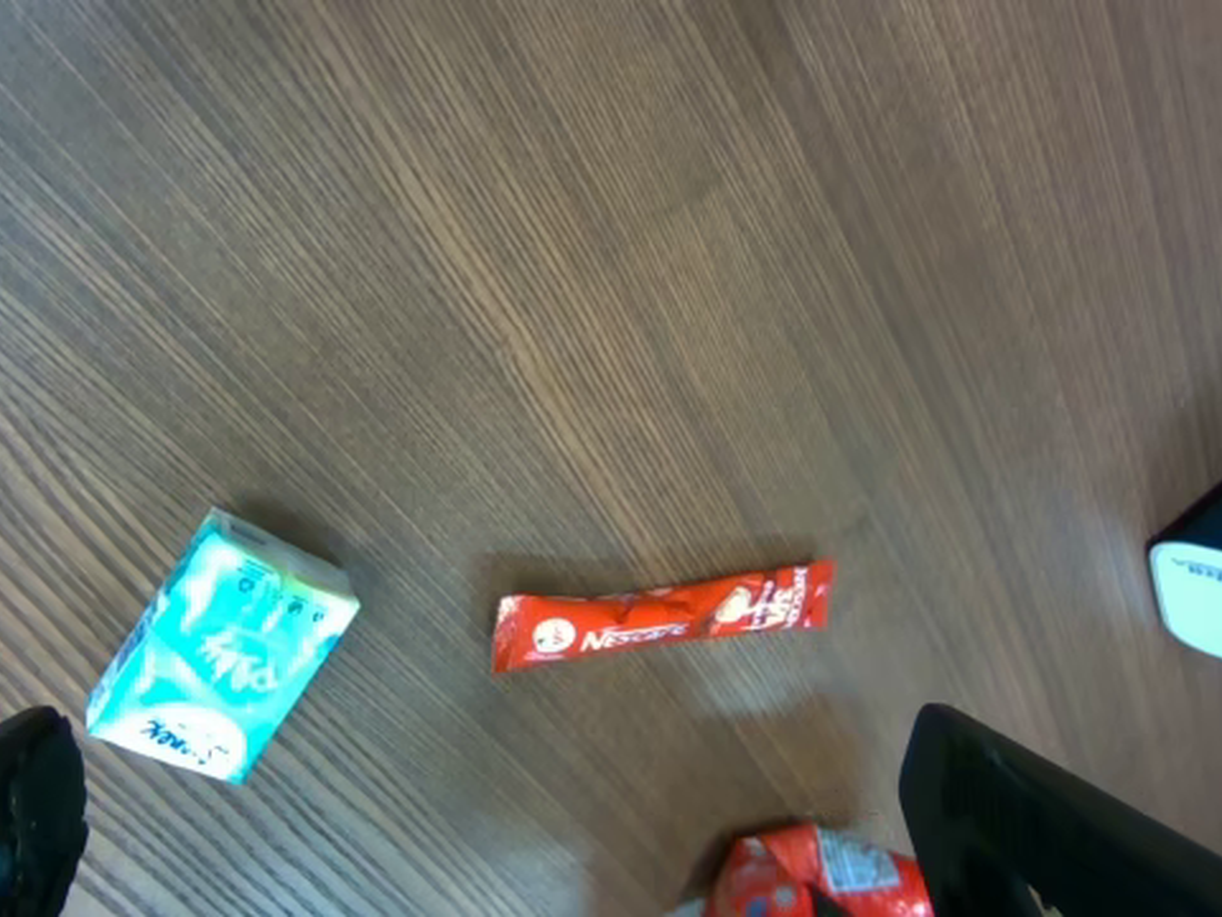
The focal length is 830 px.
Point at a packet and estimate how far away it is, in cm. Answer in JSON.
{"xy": [232, 638], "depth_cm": 24.4}
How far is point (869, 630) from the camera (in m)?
0.38
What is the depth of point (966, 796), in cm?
8.3
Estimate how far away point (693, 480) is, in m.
0.32
